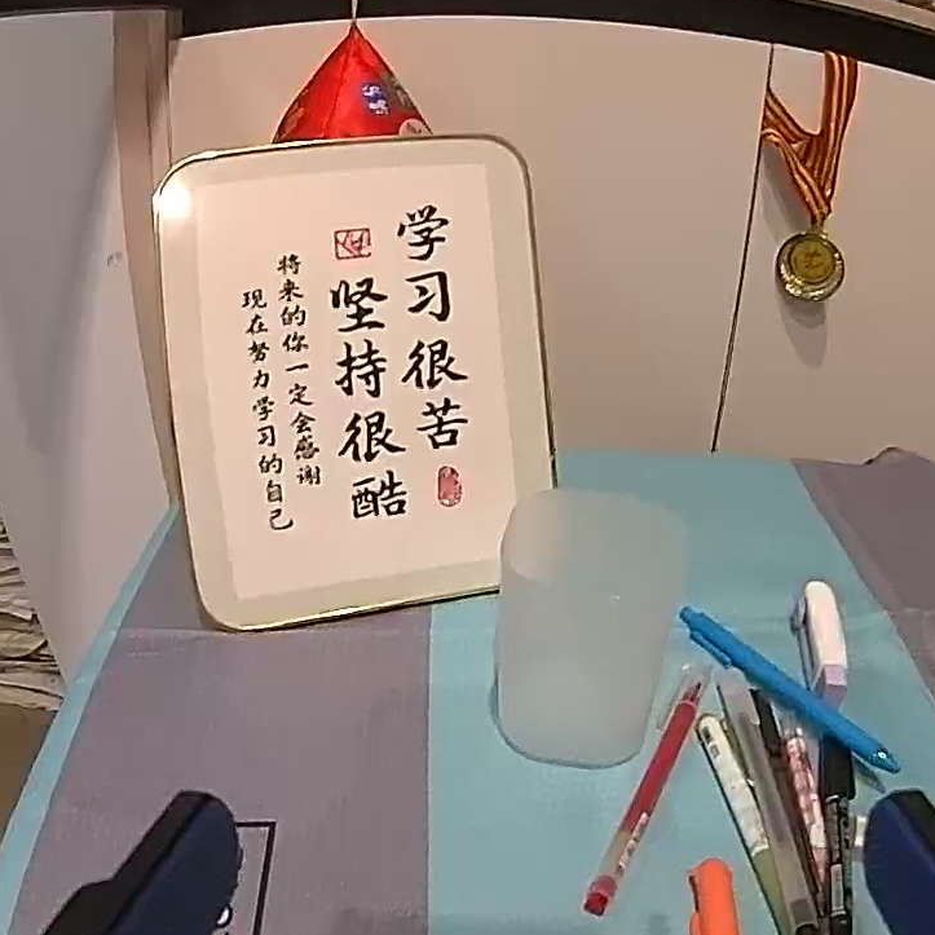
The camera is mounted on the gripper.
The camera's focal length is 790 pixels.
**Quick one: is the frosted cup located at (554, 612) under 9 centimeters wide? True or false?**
true

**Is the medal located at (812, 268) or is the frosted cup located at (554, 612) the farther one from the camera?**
The medal, by depth.

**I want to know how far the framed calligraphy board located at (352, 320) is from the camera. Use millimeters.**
Around 363 millimeters.

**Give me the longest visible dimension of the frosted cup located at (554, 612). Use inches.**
My estimate is 4.4 inches.

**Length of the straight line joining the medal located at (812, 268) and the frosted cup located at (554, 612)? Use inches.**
Close to 20.3 inches.

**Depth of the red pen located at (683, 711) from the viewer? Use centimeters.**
Maybe 35.4 centimeters.

